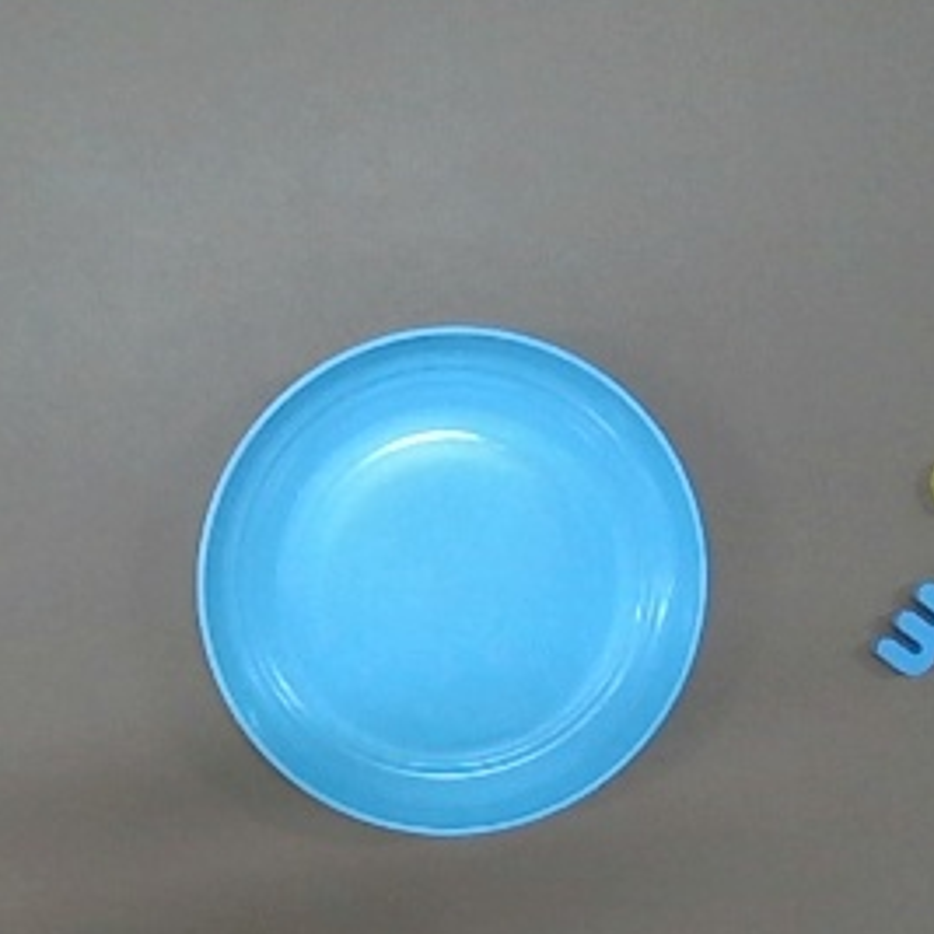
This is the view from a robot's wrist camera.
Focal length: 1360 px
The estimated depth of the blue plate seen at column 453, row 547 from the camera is 21.2 inches.
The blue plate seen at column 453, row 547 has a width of 7.7 inches.
